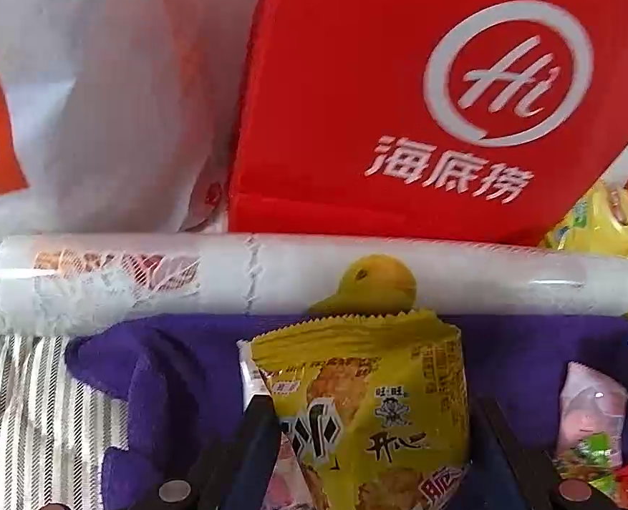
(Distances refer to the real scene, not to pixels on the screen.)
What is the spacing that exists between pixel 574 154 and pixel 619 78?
58mm

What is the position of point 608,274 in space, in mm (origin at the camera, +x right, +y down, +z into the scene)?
(206, 10, 260)

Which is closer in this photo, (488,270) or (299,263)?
(299,263)

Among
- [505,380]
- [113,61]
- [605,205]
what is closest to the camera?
[113,61]

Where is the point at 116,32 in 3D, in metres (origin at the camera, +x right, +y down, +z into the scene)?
(-0.075, -0.082, 0.136)

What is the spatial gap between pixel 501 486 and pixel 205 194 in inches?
9.18

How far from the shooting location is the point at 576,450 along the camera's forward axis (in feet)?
0.701

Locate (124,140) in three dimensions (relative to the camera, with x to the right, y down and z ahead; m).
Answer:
(-0.084, -0.051, 0.178)

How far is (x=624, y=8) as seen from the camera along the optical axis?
5.60 inches

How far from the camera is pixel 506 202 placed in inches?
9.82

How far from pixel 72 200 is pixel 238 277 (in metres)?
0.085

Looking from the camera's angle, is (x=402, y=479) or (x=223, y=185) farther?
(x=223, y=185)

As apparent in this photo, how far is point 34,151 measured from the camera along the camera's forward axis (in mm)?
147

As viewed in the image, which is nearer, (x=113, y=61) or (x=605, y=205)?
(x=113, y=61)

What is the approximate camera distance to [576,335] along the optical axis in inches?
10.32

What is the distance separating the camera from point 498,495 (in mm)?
79

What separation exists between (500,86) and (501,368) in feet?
0.559

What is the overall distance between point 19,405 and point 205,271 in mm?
127

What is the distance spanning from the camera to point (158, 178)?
0.213m

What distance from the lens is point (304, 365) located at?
0.350 feet

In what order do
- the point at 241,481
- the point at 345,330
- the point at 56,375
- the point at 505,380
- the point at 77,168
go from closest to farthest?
the point at 241,481 < the point at 345,330 < the point at 77,168 < the point at 56,375 < the point at 505,380

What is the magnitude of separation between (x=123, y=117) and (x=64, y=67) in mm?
42

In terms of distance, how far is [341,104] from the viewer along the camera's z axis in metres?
0.192
